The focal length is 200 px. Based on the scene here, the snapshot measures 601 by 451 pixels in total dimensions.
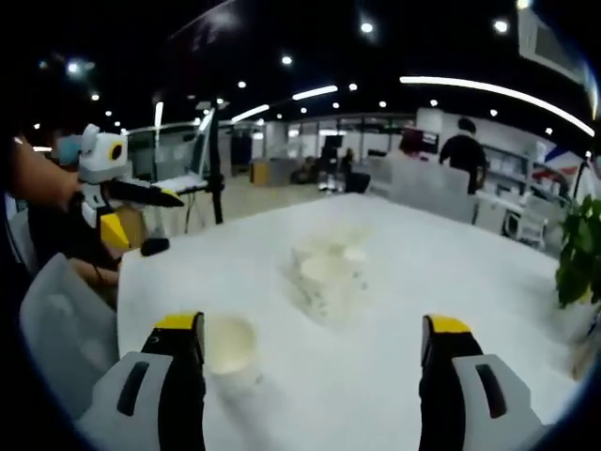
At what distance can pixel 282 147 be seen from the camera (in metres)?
5.519

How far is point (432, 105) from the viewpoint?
3.490 m

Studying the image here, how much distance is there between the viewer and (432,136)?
228.9cm

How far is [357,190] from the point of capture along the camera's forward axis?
4.441 m

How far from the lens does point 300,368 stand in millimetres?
203

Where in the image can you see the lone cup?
(230, 348)

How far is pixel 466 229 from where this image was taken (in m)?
0.688

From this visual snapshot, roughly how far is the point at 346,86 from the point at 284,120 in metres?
2.267

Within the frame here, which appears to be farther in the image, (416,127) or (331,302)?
(416,127)

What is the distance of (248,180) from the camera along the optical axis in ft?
19.042

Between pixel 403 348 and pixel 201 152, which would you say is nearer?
pixel 403 348

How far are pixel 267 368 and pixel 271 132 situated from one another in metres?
6.104

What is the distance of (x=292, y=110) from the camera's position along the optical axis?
514.4 centimetres

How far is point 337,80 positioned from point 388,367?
4.705 m

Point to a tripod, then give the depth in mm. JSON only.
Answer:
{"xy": [214, 169], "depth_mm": 691}

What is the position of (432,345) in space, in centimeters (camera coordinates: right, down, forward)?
(6.2, 5.9, 7.3)

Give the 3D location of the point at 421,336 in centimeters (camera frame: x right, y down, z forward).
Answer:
(17.1, 16.7, 23.8)

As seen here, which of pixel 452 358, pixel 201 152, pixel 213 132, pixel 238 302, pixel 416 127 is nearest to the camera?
pixel 452 358

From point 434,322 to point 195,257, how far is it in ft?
1.636
